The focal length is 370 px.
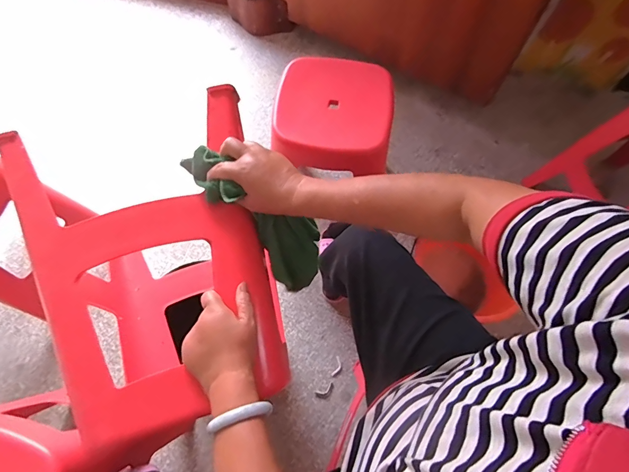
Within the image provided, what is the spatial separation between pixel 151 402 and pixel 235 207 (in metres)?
0.28

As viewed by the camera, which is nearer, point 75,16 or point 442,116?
point 442,116

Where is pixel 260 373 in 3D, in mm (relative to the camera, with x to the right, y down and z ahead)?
(-79, 200, 532)

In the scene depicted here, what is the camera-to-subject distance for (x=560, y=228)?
0.28 metres

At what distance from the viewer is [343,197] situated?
0.46m

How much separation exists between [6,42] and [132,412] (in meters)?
1.95

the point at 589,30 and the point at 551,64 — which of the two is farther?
the point at 551,64

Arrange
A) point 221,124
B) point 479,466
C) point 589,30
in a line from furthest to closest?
1. point 589,30
2. point 221,124
3. point 479,466

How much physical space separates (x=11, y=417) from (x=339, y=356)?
0.76 meters

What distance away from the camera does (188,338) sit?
0.46 meters

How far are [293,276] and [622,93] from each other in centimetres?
158.9

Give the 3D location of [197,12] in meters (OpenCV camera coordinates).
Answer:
(-0.547, -1.039, 1.701)

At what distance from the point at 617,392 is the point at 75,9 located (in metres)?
2.29

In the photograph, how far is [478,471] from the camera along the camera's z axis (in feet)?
0.78

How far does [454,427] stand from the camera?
10.99 inches

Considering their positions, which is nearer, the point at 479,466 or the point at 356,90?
the point at 479,466

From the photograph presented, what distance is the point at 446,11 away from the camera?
4.967 feet

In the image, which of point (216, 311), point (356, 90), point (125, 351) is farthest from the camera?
point (356, 90)

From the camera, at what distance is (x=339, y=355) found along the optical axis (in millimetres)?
1094

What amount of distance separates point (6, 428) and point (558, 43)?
1964 millimetres

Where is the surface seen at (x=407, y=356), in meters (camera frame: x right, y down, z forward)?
(0.151, 0.197, 0.595)

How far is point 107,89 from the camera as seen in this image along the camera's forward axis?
161.0cm

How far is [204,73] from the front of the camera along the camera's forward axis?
1578 millimetres
